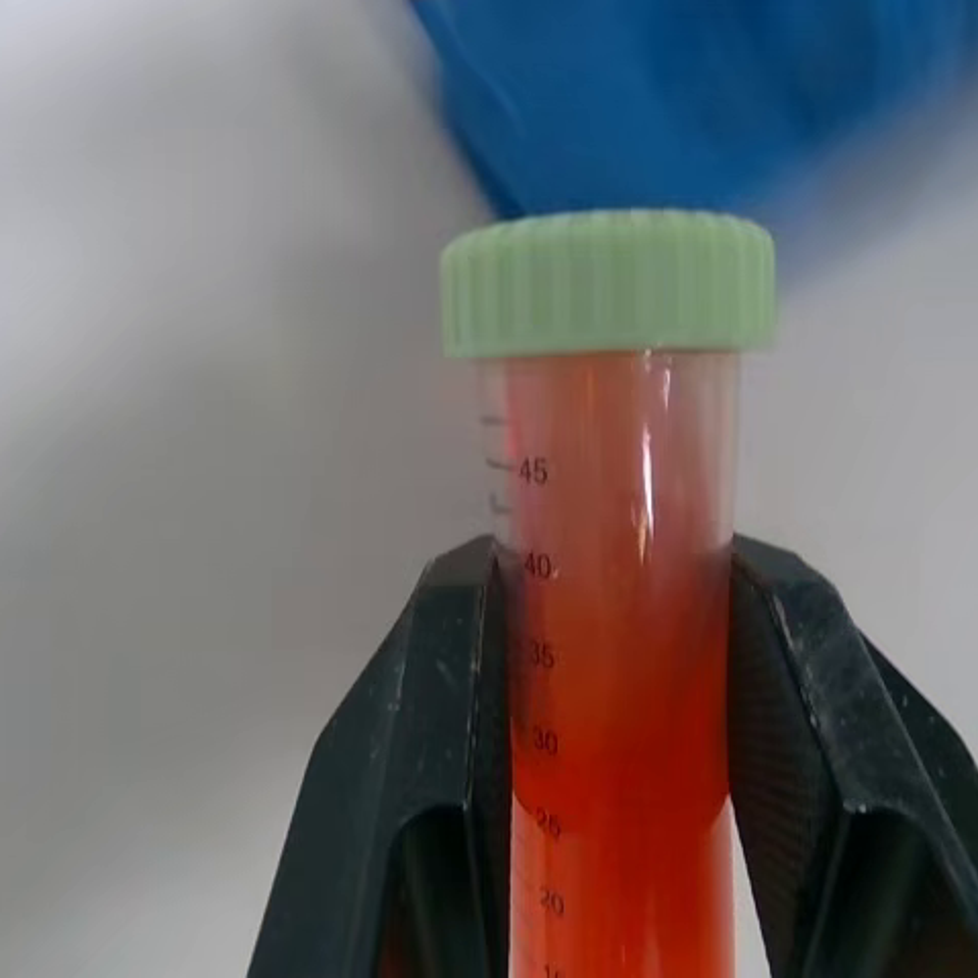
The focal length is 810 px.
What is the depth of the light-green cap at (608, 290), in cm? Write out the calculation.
Real size ~ 1.3 cm
Edge pixels: (606, 212), (610, 352)
Size in the image = sqrt((610 - 606)**2 + (352 - 212)**2) = 140 px
Depth = focal length * real size / size in the image = 810 * 1.3 / 140 = 7.5 cm
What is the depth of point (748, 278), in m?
0.08
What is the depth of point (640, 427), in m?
0.08
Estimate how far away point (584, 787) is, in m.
0.08
